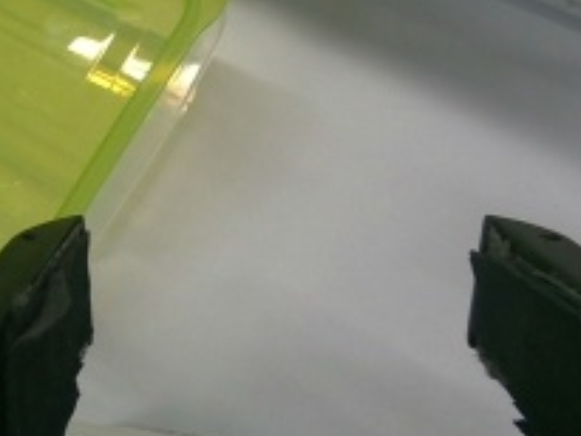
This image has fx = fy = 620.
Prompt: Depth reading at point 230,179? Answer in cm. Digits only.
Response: 20.5

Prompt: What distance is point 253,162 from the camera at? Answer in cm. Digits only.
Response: 20.6

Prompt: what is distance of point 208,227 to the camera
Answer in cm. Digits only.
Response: 20.3

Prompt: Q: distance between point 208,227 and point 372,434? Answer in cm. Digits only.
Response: 8.1

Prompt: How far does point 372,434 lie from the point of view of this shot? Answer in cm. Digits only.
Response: 18.2

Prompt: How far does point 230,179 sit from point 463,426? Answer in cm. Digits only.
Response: 10.3

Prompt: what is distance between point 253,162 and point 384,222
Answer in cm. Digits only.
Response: 4.7

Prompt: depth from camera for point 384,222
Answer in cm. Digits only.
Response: 19.6

